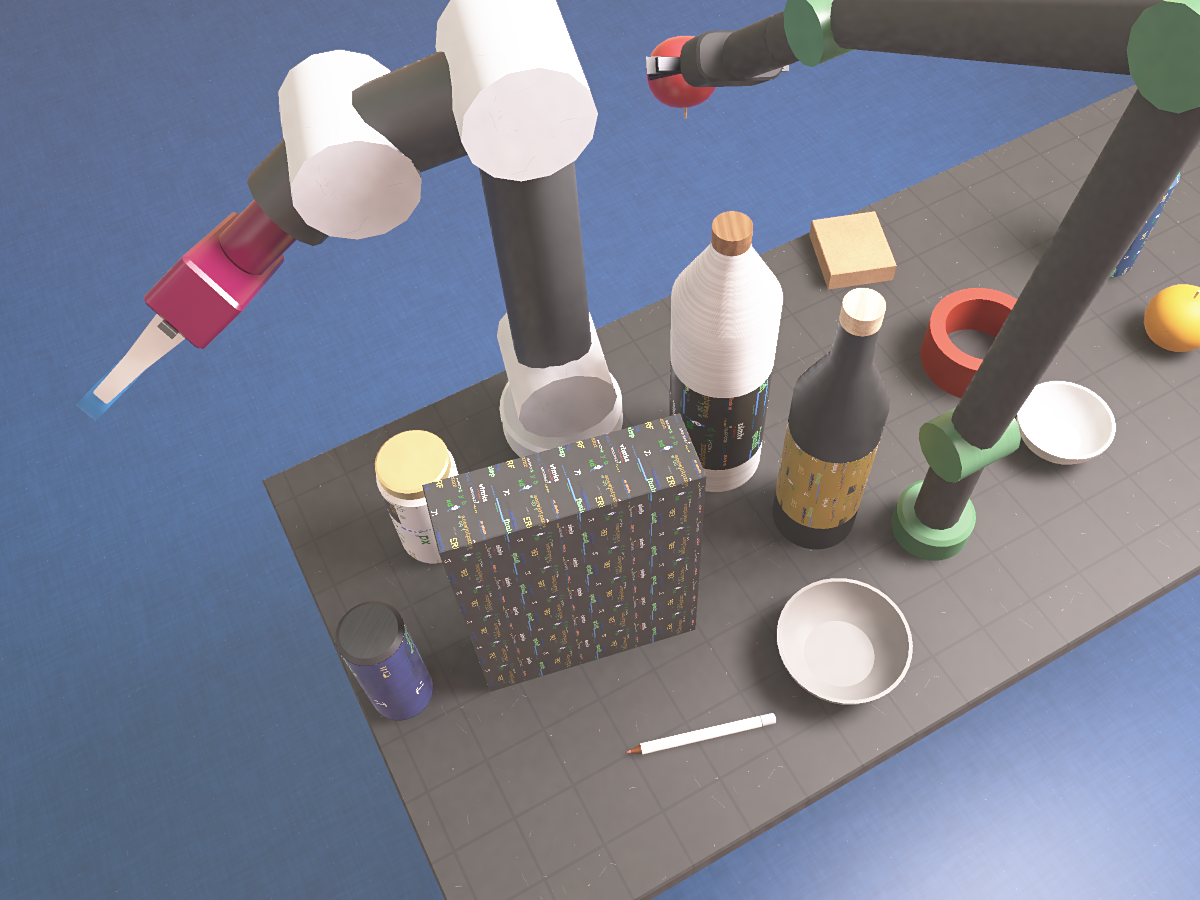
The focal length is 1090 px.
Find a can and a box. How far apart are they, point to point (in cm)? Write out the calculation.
Can: pixel (384, 659), depth ≈ 82.2 cm
Box: pixel (574, 549), depth ≈ 77.2 cm
Offset in the image plane ≈ 16.9 cm
Depth offset = 82.2 − 77.2 = 5.0 cm
Straight-line distance = √(offset in the image plane² + depth offset²) = √(16.9² + 5.0²) = 17.6 cm
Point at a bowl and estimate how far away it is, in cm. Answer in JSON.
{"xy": [1065, 423], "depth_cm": 105.6}
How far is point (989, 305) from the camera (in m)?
1.091
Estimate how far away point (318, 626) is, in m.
1.878
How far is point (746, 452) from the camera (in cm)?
99.2
